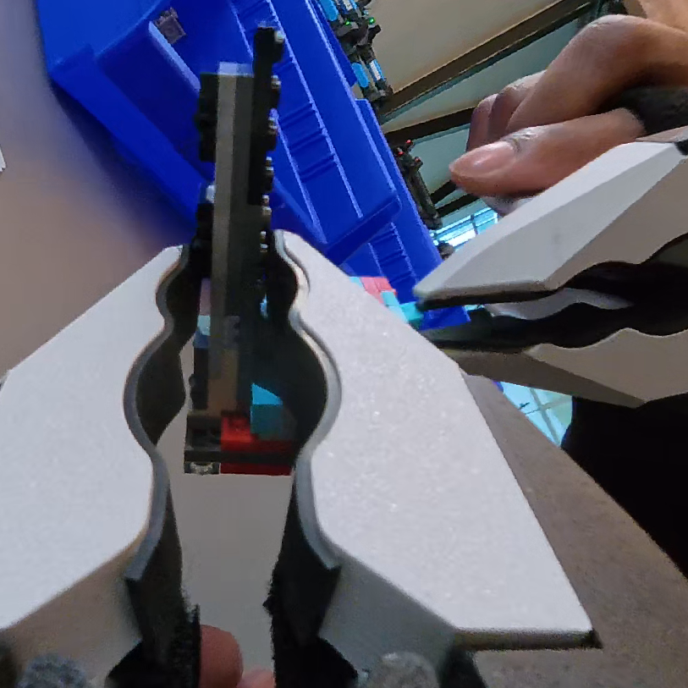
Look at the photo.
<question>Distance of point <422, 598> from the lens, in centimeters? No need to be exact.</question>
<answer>approx. 7cm</answer>
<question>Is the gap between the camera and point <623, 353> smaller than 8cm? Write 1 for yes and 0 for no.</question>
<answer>0</answer>
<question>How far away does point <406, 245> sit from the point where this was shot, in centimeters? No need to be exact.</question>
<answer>approx. 66cm</answer>
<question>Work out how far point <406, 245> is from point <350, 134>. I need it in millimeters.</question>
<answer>approx. 219mm</answer>
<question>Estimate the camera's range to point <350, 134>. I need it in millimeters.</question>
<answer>approx. 447mm</answer>
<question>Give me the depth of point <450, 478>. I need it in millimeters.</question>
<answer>approx. 84mm</answer>
